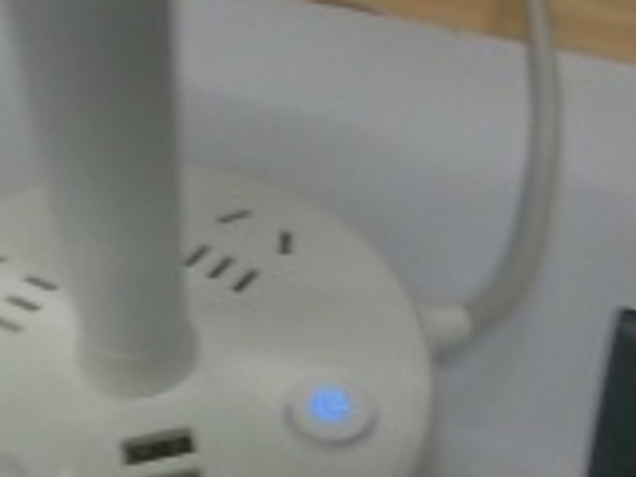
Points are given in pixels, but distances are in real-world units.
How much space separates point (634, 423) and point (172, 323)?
3.39 inches

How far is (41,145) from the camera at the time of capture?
0.411 ft

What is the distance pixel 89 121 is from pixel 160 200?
0.020 m

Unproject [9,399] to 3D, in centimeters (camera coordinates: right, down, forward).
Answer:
(-5.9, 3.1, 15.8)

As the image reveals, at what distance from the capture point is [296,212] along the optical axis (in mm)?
201

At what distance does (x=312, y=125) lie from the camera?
10.74 inches

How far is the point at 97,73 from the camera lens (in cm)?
11.4

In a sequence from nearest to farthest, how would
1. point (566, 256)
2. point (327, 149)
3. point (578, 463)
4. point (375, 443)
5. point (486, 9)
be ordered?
point (375, 443)
point (578, 463)
point (566, 256)
point (327, 149)
point (486, 9)

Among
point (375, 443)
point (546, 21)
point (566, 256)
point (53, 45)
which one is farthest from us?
point (546, 21)

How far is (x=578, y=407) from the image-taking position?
20.7 centimetres

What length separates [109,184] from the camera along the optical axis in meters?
0.128

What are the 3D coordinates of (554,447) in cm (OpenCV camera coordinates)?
(5.2, 4.7, 19.8)

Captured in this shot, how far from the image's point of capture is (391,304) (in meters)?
0.183

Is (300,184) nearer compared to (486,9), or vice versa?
(300,184)

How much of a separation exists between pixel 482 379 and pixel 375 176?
7.4 centimetres

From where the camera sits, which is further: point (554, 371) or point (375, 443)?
point (554, 371)

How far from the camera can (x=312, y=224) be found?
7.82 inches

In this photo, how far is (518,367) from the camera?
0.213m

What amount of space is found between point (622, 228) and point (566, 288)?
30 millimetres

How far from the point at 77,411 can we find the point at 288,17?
195 millimetres

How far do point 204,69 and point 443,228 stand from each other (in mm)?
100

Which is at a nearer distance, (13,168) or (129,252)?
(129,252)

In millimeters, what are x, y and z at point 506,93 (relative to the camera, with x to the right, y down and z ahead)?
(58, -45, 291)
